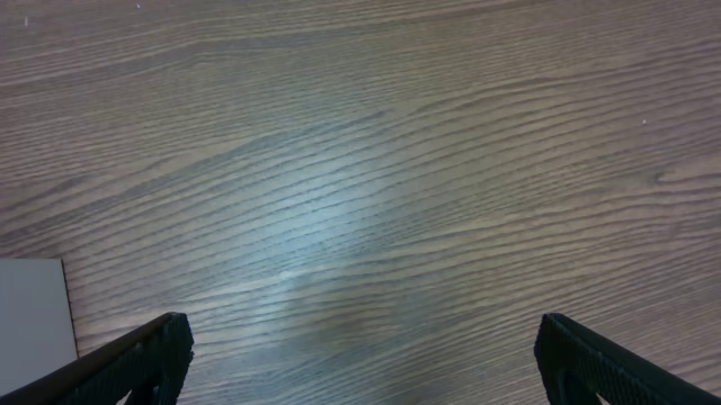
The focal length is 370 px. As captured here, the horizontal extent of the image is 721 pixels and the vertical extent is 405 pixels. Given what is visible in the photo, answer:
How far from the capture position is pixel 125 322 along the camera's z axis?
287 millimetres

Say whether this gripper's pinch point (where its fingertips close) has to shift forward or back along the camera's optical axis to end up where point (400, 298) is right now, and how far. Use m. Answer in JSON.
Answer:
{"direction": "forward", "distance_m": 0.213}

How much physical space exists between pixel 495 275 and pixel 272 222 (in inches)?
7.79

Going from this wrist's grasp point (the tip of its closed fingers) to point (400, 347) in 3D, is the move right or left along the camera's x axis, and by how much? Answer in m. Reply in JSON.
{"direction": "right", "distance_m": 0.036}

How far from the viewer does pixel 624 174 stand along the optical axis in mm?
345

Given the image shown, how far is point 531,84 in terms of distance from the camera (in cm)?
35.1

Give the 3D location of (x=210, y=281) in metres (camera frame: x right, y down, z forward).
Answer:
(-0.120, 0.066, 0.297)

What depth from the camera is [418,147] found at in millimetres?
331

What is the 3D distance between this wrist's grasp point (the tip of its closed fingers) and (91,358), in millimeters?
57

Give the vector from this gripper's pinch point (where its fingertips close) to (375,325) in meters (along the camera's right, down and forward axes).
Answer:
(0.016, 0.069, 0.208)

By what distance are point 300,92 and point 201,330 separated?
21.8 centimetres

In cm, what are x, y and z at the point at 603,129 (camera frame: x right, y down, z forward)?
(23.8, -6.9, 35.0)

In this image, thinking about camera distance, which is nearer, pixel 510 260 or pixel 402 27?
pixel 510 260

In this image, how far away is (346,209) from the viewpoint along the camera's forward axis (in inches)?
12.45

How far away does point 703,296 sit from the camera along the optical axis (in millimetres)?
332

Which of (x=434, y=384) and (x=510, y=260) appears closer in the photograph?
(x=434, y=384)

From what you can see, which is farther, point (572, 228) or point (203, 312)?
point (572, 228)

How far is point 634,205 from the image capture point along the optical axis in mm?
340

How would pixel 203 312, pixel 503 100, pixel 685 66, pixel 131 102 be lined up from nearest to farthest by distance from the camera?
pixel 203 312 → pixel 131 102 → pixel 503 100 → pixel 685 66

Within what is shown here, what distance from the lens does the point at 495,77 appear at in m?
0.35

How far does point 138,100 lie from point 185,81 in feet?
0.14

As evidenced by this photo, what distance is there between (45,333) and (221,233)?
0.436 ft

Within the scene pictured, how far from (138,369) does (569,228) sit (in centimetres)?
35.0

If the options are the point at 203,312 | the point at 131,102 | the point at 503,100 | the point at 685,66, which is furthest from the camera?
the point at 685,66

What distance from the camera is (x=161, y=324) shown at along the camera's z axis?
0.09 meters

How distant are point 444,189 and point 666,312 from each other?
22.9 cm

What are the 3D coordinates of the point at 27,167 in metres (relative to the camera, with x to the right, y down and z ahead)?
(-0.273, -0.028, 0.300)
